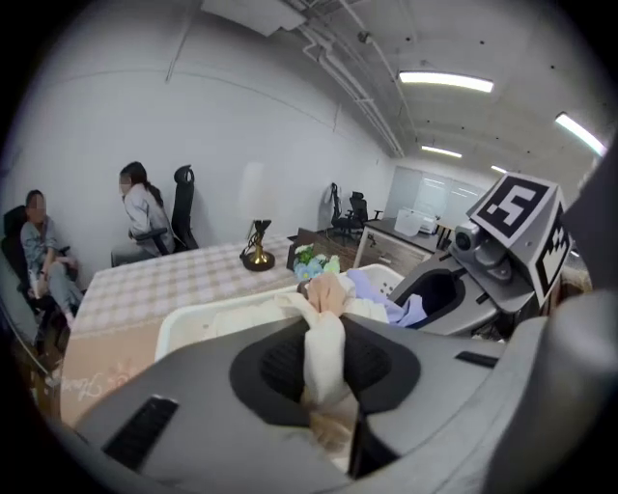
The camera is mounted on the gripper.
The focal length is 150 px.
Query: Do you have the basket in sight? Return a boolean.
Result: True
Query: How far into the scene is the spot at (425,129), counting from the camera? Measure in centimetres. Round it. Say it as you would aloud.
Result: Three hundred twenty-three centimetres
